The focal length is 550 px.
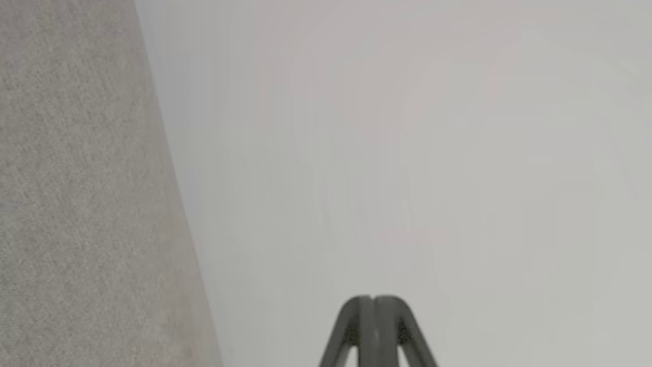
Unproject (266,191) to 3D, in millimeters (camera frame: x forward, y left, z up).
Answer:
(621, 64, -10)

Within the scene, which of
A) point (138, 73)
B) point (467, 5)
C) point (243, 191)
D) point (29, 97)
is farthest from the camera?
point (243, 191)

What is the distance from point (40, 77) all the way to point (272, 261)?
438 millimetres

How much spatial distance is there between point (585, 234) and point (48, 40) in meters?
0.544

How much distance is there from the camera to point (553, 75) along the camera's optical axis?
53.3cm

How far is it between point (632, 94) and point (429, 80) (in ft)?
0.663

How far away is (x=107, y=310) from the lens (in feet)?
0.907

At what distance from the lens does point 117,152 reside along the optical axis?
1.009ft

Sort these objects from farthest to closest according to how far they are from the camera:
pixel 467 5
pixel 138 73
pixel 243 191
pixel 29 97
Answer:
pixel 243 191 > pixel 467 5 > pixel 138 73 > pixel 29 97

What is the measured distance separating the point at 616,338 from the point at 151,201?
59.0 centimetres

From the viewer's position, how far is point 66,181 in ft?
0.842

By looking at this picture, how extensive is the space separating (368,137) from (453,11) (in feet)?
0.476

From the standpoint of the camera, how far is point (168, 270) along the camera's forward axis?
1.186 ft

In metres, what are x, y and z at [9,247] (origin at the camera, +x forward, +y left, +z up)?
(0.214, 0.119, -0.024)

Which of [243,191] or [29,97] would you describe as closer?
[29,97]

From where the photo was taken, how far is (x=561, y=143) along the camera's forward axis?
55.6cm

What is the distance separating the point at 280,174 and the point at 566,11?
326 mm

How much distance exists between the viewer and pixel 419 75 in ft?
1.809

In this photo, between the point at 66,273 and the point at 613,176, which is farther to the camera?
the point at 613,176

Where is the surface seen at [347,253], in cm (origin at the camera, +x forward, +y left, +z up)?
(63.9, -2.6, -8.3)

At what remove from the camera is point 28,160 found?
9.12 inches

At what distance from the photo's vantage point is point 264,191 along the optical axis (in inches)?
24.45

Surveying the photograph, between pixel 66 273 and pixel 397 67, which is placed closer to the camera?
pixel 66 273
